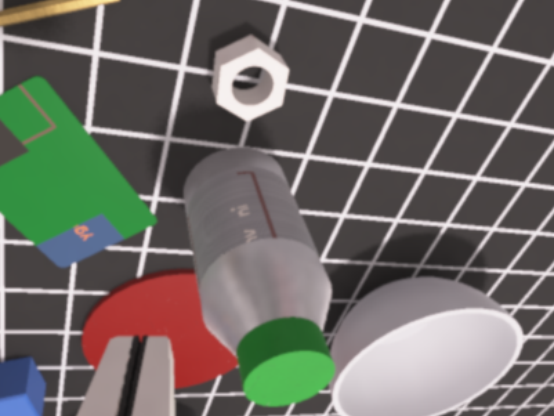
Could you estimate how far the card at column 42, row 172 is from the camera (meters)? About 0.206 m.
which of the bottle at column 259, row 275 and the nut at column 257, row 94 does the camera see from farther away The nut.
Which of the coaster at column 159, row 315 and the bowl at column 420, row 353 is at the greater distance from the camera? The bowl.
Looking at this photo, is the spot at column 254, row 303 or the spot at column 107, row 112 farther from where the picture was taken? The spot at column 107, row 112.
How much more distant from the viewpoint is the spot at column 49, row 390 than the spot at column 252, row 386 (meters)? About 0.139 m.
